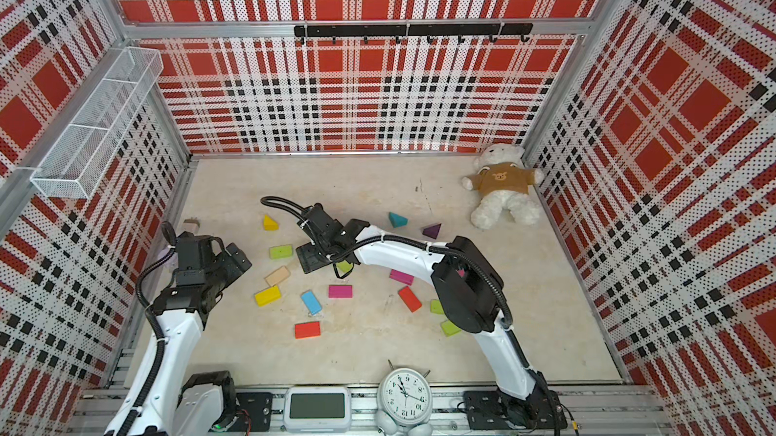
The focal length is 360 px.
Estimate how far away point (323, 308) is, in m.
0.898
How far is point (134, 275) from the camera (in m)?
0.993
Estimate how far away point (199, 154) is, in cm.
128.3
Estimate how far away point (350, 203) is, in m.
1.108
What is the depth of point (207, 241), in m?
0.659
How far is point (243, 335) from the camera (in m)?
0.866
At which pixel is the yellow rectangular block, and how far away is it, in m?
(267, 295), 0.914 m
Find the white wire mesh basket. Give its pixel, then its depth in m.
(71, 170), 0.693 m
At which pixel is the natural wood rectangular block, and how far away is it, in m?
(278, 276), 0.947 m
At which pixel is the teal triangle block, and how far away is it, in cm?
(398, 221), 104.7 cm
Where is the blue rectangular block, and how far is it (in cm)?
(312, 304), 90.3 cm
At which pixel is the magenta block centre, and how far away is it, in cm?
(334, 291), 91.9 cm
